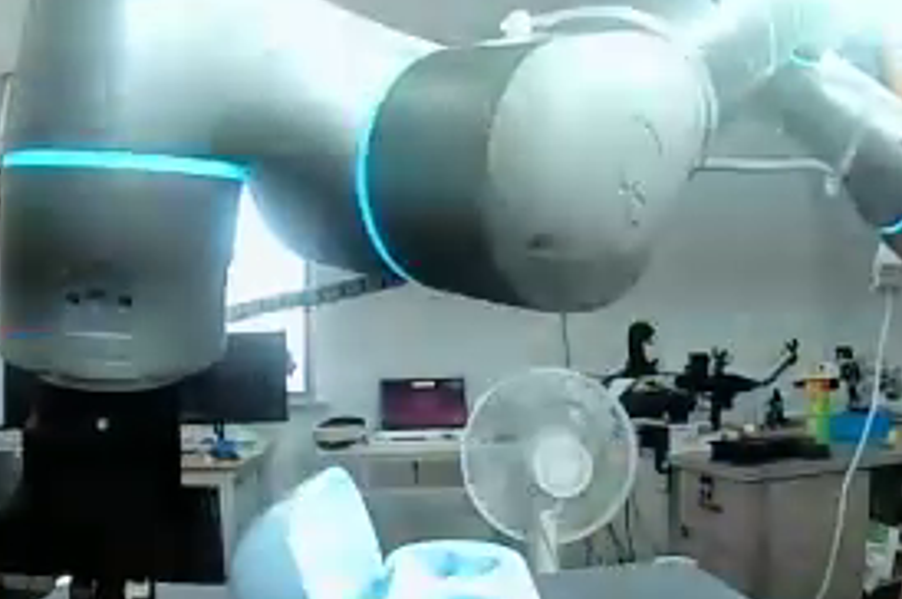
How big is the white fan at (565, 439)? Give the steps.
Real size ≈ 31.5 cm
Edges: (484, 517), (611, 397)
Size in pixels = √((611 - 484)² + (517 - 397)²) = 175 px
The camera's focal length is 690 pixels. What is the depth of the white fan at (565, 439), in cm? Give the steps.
Distance from the camera = focal length × real size / size in pixels = 690 × 31.5 / 175 = 124.2 cm
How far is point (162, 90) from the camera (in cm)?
19.6
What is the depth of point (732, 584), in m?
1.442
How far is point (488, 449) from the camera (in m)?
1.238
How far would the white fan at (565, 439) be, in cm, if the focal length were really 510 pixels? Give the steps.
Distance from the camera = focal length × real size / size in pixels = 510 × 31.5 / 175 = 91.8 cm
